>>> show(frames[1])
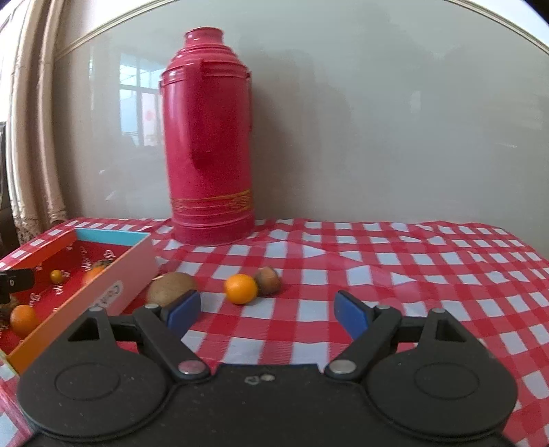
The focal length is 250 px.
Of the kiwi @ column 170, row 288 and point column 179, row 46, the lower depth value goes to the kiwi @ column 170, row 288.
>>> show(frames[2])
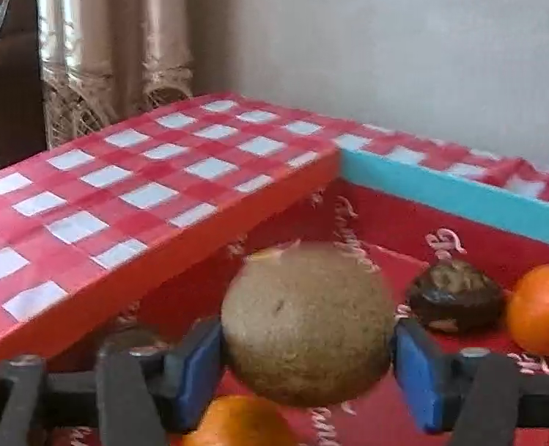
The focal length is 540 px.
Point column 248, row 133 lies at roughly 50.8 centimeters from the camera.
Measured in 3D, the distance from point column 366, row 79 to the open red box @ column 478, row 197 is 31.8 centimeters.
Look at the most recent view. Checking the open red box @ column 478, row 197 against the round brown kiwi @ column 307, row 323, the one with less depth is the round brown kiwi.
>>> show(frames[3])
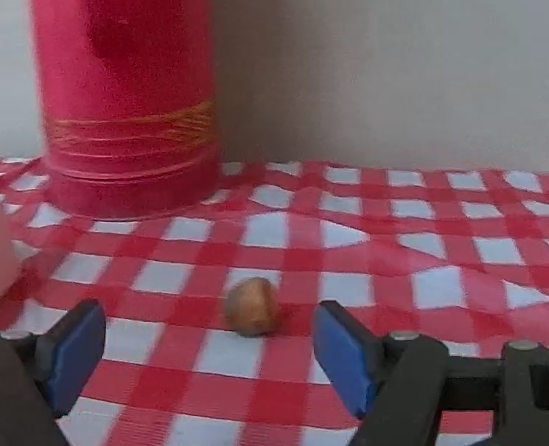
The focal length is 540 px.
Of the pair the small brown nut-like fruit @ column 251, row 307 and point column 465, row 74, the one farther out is point column 465, row 74.
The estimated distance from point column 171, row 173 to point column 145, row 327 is 14.9 centimeters.
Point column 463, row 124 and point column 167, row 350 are 35.7 centimeters apart.
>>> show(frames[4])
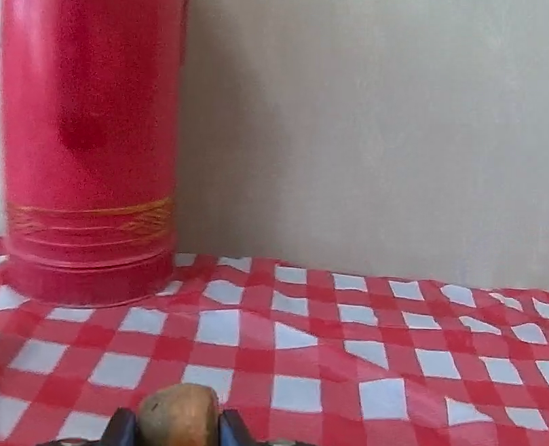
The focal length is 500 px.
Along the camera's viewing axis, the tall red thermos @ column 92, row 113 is 31.6 centimeters out.
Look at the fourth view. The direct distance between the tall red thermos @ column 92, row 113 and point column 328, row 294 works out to 24.4 centimeters.
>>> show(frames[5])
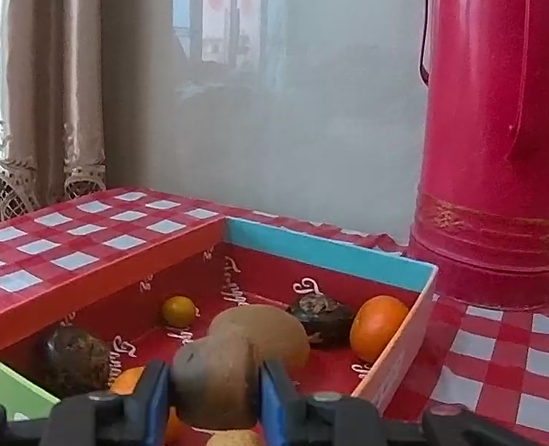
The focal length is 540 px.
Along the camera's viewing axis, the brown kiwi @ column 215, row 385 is 12.6 centimeters out.
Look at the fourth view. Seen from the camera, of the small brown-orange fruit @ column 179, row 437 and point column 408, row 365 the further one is point column 408, row 365.
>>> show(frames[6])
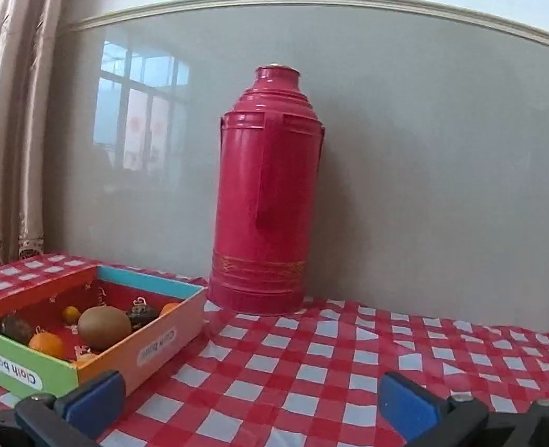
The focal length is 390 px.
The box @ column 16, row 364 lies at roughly 24.9 centimeters from the camera.
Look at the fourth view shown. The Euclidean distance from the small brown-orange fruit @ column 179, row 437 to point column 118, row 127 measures 26.3 centimeters.
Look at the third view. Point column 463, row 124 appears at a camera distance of 49.2 centimeters.
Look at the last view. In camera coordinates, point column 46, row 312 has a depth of 39.4 centimeters.
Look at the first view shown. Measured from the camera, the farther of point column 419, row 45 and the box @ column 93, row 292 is point column 419, row 45.
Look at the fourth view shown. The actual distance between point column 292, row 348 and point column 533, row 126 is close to 34.5 centimeters.
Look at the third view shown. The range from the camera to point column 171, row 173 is 40.3 centimeters.
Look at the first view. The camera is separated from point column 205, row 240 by 39.5 centimeters.
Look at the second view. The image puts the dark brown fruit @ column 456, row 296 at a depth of 24.2 centimeters.
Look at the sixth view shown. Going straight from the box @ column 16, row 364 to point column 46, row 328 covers 15.4 centimeters.
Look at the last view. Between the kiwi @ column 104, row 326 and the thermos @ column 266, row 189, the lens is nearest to the kiwi.
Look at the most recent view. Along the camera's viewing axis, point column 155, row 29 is 72.0 centimeters out.
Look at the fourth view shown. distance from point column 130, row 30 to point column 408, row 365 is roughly 29.9 centimeters
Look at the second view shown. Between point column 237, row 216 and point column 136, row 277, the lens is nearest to point column 136, row 277.
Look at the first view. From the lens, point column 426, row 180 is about 44.0 centimeters away.
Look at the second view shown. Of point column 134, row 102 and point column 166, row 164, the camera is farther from point column 134, row 102.
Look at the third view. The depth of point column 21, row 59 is 51.6 centimeters.
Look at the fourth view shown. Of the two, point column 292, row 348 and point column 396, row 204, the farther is point column 396, row 204.
